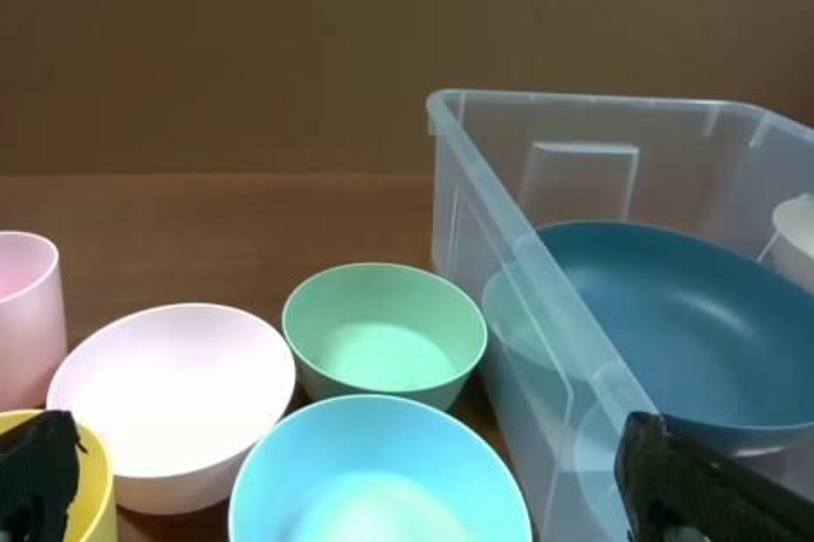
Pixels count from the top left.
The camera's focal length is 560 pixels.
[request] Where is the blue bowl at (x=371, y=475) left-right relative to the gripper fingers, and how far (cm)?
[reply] Estimate: 1.0 cm to the right.
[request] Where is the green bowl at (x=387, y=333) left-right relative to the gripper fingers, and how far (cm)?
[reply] Estimate: 2.4 cm to the right.
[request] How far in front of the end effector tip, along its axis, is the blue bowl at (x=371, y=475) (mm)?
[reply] Roughly 128 mm.
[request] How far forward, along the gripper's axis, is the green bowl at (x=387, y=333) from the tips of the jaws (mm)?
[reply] The green bowl at (x=387, y=333) is 246 mm ahead.
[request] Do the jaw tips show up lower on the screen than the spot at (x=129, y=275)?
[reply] Yes.
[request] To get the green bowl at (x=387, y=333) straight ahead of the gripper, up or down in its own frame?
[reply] It's down.
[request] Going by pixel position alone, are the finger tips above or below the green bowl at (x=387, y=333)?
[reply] The finger tips appear below the green bowl at (x=387, y=333) in the image.
